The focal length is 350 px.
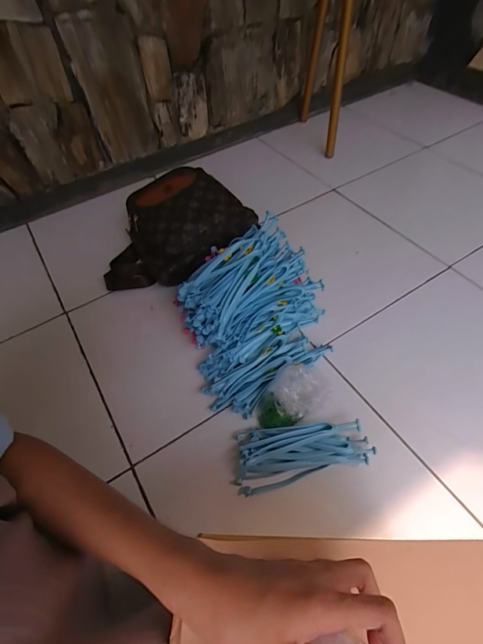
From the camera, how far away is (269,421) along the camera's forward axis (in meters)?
0.578

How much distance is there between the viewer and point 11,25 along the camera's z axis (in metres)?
0.678

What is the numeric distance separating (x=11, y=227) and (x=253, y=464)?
0.866m

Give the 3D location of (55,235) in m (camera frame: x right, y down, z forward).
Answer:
(-0.517, -0.240, 0.963)

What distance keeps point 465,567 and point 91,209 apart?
1.053 m

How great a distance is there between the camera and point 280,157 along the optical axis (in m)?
1.076

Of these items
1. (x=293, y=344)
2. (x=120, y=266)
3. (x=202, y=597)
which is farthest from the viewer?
(x=120, y=266)

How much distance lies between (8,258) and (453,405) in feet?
3.550

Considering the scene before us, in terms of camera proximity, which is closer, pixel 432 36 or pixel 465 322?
pixel 465 322

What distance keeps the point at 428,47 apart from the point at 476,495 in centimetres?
149.0

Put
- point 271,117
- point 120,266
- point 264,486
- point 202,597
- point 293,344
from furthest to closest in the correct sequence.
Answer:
point 271,117 → point 120,266 → point 293,344 → point 264,486 → point 202,597

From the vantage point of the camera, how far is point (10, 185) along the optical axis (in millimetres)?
859

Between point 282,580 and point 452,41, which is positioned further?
point 452,41

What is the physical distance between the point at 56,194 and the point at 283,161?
2.146ft

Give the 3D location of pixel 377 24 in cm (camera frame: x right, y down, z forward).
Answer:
(43.5, -94.9, 110.2)

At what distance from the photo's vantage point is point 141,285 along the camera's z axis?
2.496 ft

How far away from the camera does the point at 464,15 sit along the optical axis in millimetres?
1124

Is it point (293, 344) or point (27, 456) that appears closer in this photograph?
point (27, 456)

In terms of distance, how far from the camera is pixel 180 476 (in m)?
0.560

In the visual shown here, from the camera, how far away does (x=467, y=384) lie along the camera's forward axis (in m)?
0.610

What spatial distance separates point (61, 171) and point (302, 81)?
788 millimetres

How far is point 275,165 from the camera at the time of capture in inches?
41.90

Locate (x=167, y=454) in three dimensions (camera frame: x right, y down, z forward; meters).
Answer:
(-0.124, 0.224, 0.582)
